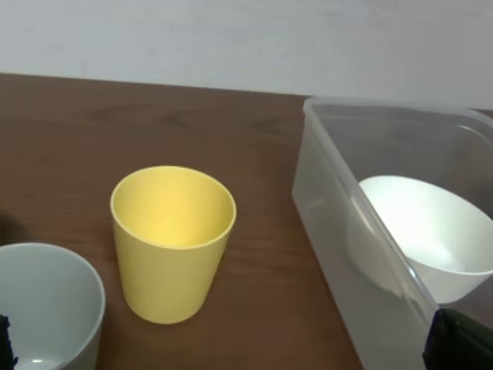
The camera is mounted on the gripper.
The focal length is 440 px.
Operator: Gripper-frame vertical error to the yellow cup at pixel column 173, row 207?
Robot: 7.7 centimeters down
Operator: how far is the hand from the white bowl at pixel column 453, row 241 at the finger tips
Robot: approximately 33.4 centimeters
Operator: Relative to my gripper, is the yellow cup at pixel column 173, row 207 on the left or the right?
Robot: left
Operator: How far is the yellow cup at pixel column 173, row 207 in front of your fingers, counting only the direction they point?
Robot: approximately 19.2 centimeters
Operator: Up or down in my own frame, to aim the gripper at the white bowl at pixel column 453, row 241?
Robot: down
